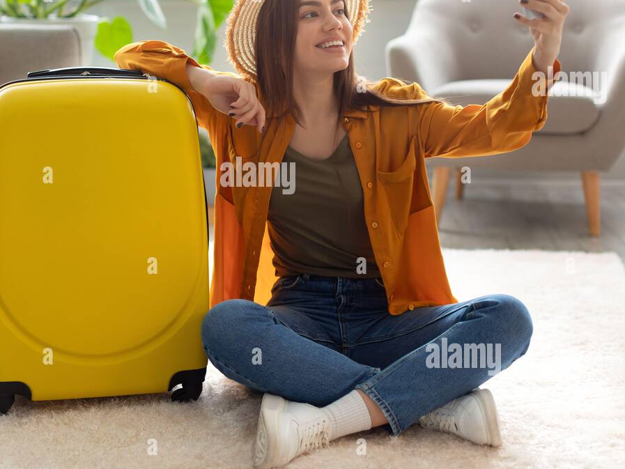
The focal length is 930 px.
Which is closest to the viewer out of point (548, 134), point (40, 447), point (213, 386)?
point (40, 447)

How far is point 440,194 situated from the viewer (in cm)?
314

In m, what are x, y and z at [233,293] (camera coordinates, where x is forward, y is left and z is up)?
(1.72, 0.15, -0.11)

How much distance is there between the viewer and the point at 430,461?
1.44 metres

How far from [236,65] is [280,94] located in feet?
0.45

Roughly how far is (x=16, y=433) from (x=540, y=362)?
1033 millimetres

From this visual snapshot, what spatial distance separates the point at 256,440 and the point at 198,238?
0.37m

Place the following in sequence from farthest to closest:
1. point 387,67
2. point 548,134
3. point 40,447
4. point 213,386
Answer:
point 387,67 > point 548,134 > point 213,386 > point 40,447

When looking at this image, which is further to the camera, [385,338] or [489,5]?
[489,5]

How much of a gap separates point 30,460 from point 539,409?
87 centimetres

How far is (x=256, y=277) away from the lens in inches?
67.5

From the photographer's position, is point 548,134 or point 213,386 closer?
point 213,386

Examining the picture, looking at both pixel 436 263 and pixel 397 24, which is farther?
pixel 397 24

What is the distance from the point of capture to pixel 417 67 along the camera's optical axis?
3078 millimetres

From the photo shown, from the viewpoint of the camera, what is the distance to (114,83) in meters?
1.55

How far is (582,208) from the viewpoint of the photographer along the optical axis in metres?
3.51

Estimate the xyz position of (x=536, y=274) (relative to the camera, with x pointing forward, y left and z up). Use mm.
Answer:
(2584, -610, -108)

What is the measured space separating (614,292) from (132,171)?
139 centimetres

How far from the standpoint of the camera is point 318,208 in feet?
5.51

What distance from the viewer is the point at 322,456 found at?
4.74ft

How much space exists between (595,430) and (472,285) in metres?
0.91

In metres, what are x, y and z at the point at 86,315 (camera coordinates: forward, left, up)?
(1.56, 0.38, -0.14)

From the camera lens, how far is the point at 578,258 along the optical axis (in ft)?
9.00
